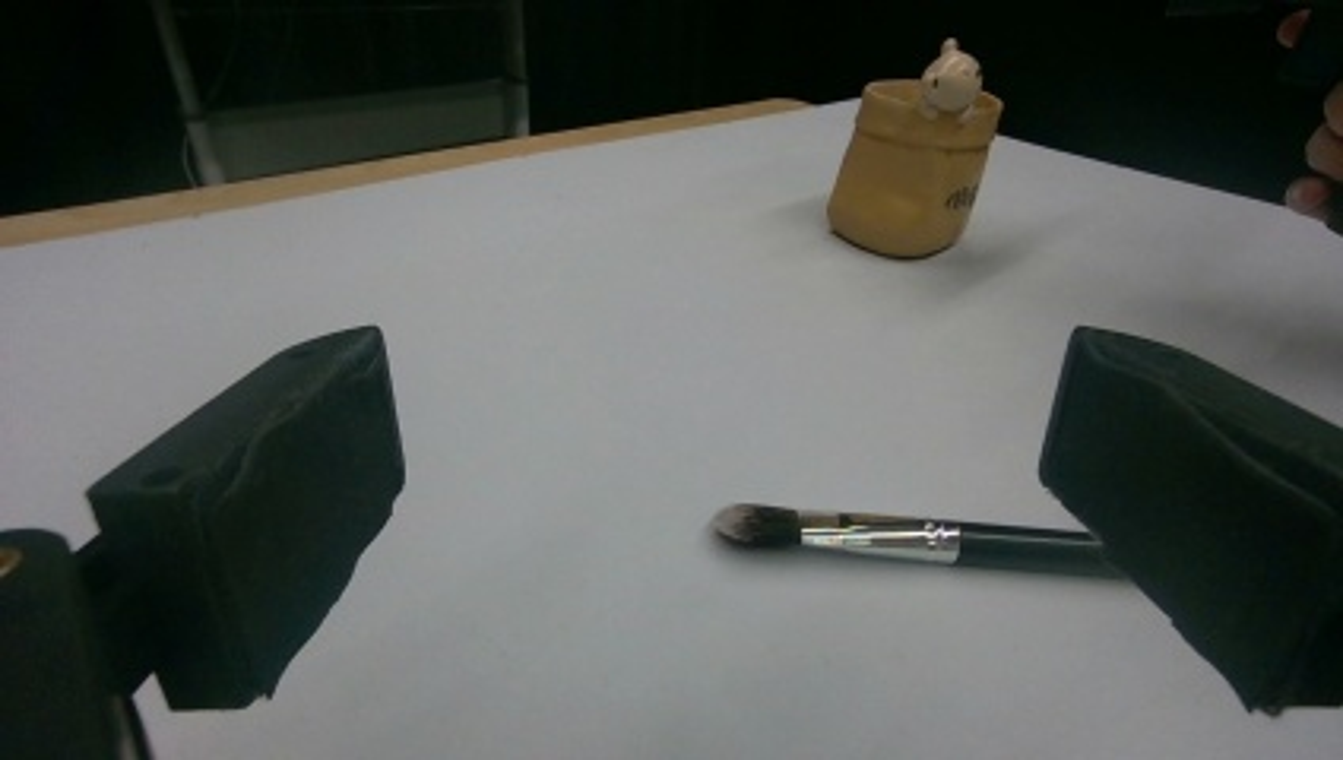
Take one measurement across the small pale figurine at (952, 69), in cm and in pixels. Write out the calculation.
Physical size ≈ 3.3 cm
Opposite edges: (948, 111), (956, 42)
Size in the image = √((956 − 948)² + (111 − 42)²) = 69 px
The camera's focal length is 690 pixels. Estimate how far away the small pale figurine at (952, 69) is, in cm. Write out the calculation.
Depth = focal length × physical size / size in the image = 690 × 3.3 / 69 = 33.0 cm
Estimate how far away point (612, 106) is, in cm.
181.6
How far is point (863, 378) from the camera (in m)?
0.28
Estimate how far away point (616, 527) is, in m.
0.20
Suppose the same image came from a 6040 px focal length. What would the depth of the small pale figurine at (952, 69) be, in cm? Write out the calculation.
Depth = focal length × physical size / size in the image = 6040 × 3.3 / 69 = 288.9 cm
